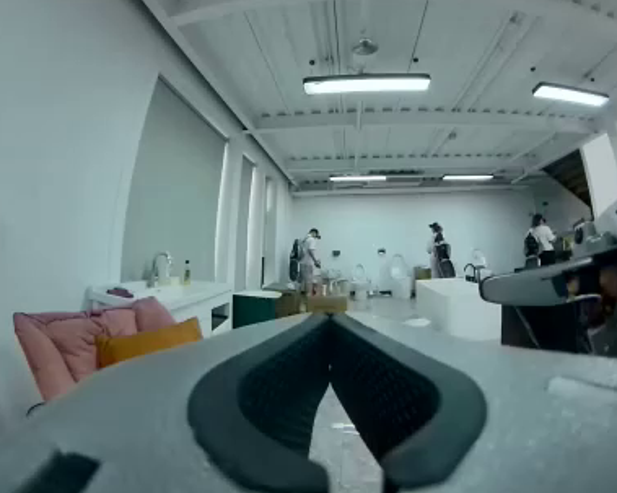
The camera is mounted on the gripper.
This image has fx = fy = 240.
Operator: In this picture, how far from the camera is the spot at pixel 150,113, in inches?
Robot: Depth: 67 inches.
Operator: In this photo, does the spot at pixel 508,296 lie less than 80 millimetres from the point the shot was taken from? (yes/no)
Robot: no
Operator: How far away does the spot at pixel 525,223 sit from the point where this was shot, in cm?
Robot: It's roughly 450 centimetres from the lens.
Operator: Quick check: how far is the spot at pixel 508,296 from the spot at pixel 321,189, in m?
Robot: Approximately 5.29 metres.
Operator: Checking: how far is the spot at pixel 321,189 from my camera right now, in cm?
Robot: I'd estimate 530 centimetres.
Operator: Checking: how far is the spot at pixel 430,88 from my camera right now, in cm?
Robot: The camera is 227 centimetres from the spot at pixel 430,88.
